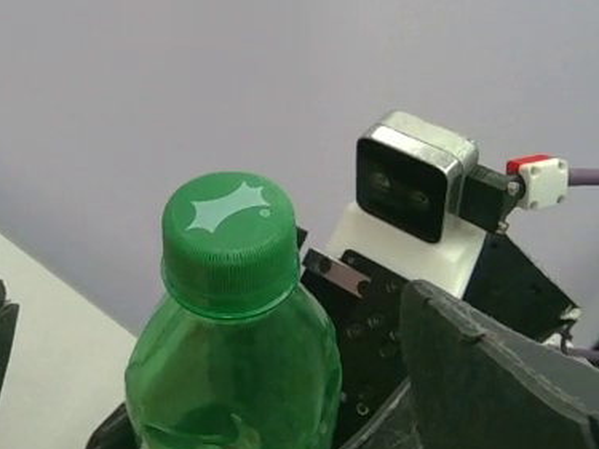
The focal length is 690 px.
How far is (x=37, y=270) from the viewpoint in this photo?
0.750 m

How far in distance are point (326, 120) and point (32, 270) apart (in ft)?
1.188

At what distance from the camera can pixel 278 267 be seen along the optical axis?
0.152m

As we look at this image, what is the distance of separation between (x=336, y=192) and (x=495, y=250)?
1.434ft

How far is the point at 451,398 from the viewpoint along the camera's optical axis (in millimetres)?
117

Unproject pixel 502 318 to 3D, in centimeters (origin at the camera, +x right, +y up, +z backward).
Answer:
(8.9, -4.2, -32.1)

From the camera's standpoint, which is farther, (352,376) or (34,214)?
(34,214)

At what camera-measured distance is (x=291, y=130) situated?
2.407 ft

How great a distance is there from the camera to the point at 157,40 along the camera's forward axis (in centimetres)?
72.0

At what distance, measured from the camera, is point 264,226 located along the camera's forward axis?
0.498 feet

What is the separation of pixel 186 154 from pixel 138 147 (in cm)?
5.7

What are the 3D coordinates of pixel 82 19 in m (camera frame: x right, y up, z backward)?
(-0.236, 0.222, -0.724)

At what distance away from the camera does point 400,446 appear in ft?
0.739

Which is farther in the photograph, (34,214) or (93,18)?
(34,214)

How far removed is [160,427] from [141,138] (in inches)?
24.41

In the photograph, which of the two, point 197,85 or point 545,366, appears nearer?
point 545,366

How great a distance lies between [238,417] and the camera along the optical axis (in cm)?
16.9
